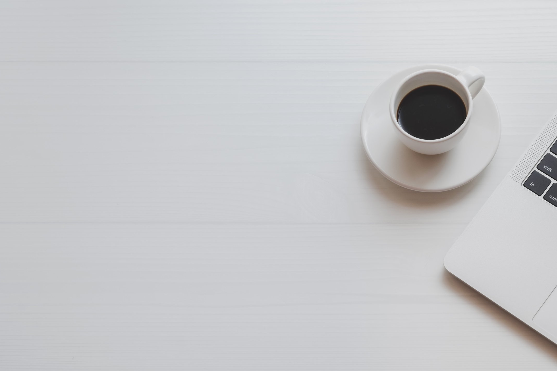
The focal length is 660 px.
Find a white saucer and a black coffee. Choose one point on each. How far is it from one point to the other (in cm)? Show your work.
White saucer: at (429, 164), depth: about 54.1 cm
Black coffee: at (431, 112), depth: about 52.6 cm
Offset across the image: about 4.1 cm
Depth offset = 54.1 - 52.6 = 1.5 cm
Total distance = sqrt(offset across the image^2 + depth offset^2) = sqrt(4.1^2 + 1.5^2) = 4.4 cm
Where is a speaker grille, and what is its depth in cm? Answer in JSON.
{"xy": [550, 132], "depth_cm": 53.4}
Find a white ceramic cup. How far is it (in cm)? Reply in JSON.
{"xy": [446, 80], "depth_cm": 52.4}
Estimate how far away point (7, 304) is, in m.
0.55
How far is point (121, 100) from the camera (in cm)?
60.0
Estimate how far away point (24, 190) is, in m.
0.58
